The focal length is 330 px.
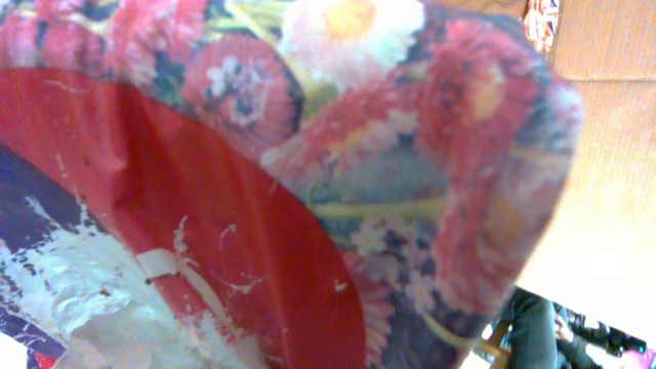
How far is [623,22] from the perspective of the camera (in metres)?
0.44

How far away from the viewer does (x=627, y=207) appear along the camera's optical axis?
492 millimetres

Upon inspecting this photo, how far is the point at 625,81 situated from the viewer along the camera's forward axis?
0.45 meters

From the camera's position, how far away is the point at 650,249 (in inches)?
19.24

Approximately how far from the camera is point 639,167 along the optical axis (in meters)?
0.47

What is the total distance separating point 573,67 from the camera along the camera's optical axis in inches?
19.41

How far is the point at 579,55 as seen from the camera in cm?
48.3

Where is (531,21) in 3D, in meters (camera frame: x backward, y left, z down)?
(-0.399, -0.250, -0.196)

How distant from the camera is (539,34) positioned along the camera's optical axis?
16.23 inches

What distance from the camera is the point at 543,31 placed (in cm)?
41.5

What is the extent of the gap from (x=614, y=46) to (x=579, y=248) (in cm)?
32.0

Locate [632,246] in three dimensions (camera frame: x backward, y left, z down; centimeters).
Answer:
(-50.2, -46.9, 9.7)

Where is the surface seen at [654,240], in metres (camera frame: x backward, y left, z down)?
(-0.482, -0.481, 0.084)
